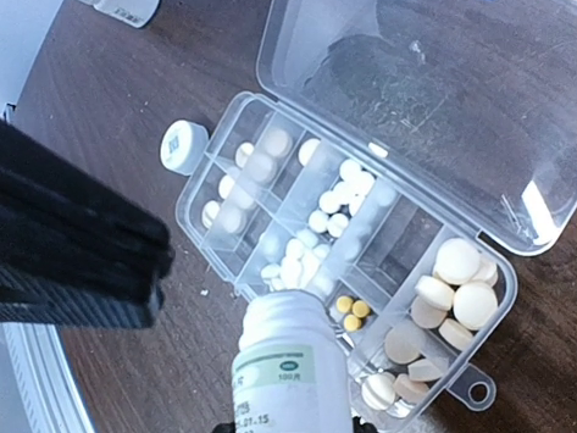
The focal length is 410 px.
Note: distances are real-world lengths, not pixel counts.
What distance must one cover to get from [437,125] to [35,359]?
371 millimetres

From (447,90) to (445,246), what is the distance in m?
0.06

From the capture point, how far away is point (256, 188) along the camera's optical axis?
0.17 meters

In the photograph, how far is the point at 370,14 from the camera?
15.2cm

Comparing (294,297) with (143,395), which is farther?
(143,395)

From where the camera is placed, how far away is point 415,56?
0.14 meters

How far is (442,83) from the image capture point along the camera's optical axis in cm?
13.0

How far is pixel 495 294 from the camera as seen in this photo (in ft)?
0.35

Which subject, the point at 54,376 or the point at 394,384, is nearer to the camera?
the point at 394,384

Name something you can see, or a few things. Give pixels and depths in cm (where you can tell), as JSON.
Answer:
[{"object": "white cap", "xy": [183, 146], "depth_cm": 19.3}, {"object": "pills", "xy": [338, 227], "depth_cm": 14.4}, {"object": "clear organizer box", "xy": [399, 245]}]

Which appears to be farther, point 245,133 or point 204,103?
point 204,103

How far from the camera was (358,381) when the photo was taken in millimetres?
132

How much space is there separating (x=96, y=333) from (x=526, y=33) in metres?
0.28

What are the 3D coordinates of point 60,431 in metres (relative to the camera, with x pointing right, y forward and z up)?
(-0.187, 0.271, -0.175)

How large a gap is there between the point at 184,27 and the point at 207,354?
0.627 feet

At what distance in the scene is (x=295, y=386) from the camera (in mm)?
82

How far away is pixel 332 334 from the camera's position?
0.10 meters

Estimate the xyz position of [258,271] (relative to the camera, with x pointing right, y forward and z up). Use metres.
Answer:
(-0.012, 0.164, -0.022)
